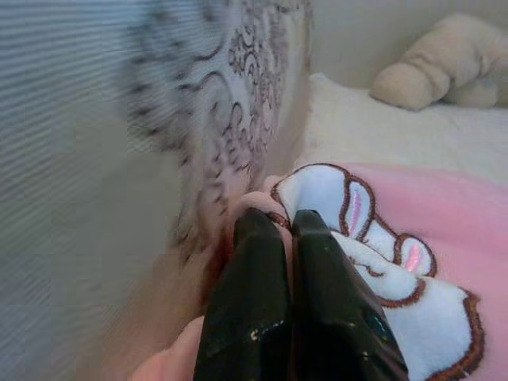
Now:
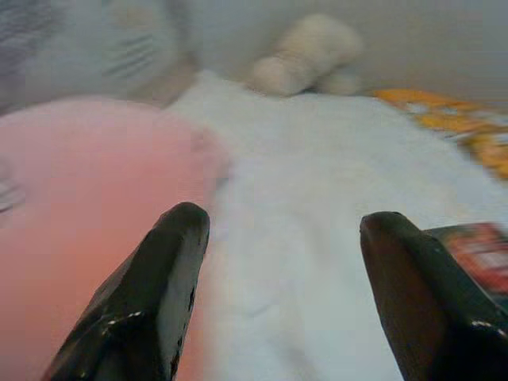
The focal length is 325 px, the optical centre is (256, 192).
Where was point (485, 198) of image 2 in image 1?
out of view
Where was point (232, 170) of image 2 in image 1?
hidden
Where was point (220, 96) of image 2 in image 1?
[353, 110]
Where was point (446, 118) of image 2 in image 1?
out of view
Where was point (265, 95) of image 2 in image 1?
[397, 109]
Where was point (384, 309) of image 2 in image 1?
on the gripper
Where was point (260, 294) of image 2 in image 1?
out of view
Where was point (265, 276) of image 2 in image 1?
out of view
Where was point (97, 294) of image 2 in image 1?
on the gripper
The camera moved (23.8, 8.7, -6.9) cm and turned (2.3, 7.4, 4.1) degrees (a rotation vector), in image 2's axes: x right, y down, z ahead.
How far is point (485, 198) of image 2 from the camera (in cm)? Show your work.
Same point in image 1: out of view, so can't triangulate
Estimated depth: about 60.7 cm
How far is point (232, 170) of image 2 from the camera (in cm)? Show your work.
Same point in image 1: hidden, so can't triangulate
Estimated depth: about 55.4 cm
